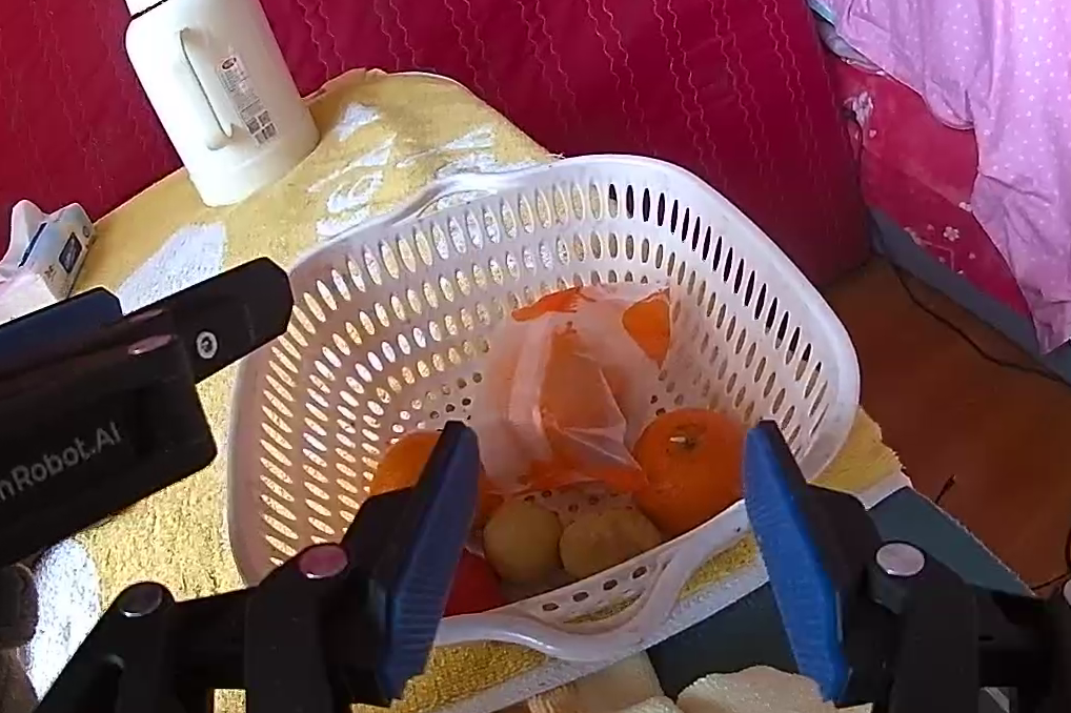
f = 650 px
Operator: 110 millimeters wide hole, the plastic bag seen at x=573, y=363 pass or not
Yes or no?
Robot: yes
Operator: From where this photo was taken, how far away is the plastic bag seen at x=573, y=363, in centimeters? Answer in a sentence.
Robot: In this image, the depth of the plastic bag seen at x=573, y=363 is roughly 19.0 centimeters.
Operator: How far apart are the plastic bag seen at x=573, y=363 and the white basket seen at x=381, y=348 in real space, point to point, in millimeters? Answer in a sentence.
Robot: The distance separating the plastic bag seen at x=573, y=363 and the white basket seen at x=381, y=348 is roughly 92 millimeters.
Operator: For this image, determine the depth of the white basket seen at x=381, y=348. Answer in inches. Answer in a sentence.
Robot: The range from the camera to the white basket seen at x=381, y=348 is 9.5 inches.
